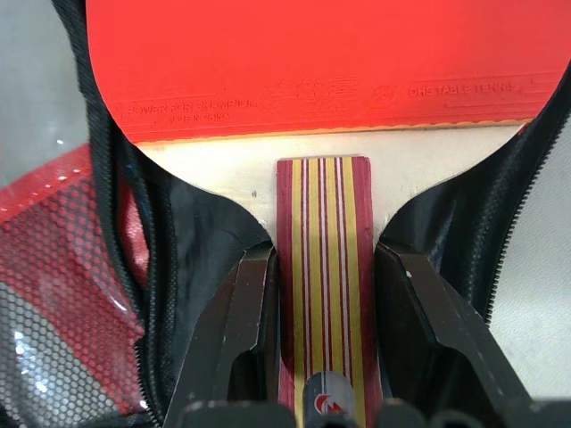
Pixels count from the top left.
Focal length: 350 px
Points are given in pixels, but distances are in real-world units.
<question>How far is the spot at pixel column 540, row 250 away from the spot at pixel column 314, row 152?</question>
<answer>83 mm</answer>
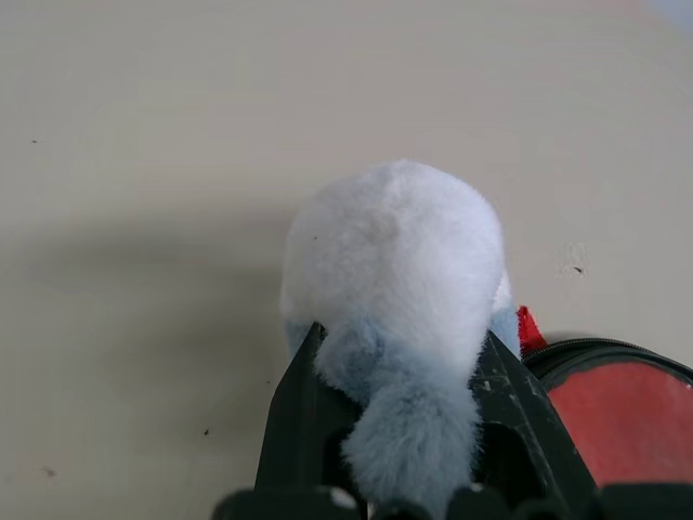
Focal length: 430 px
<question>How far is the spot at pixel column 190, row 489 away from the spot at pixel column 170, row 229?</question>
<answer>93 mm</answer>
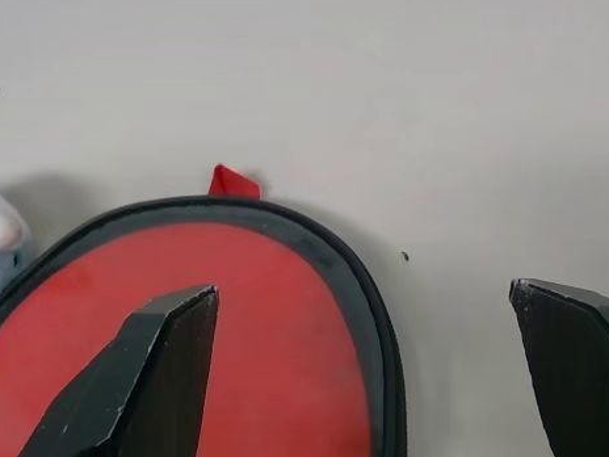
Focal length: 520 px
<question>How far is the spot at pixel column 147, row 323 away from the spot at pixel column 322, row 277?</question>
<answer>102 mm</answer>
